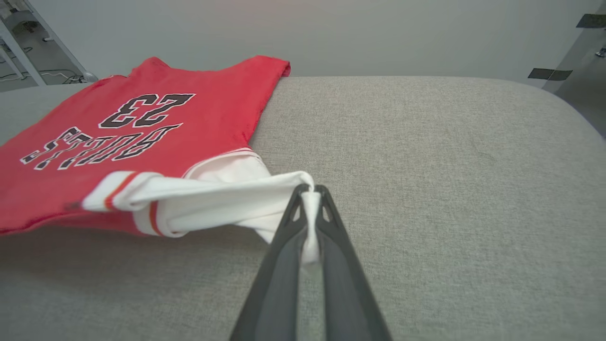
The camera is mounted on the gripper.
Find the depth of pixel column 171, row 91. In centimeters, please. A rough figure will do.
30

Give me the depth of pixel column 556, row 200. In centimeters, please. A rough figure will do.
18

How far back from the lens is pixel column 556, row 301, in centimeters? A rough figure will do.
14

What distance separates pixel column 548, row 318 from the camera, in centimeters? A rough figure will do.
13

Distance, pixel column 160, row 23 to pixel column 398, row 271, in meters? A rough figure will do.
0.66

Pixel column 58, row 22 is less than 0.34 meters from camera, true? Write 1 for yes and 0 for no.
0

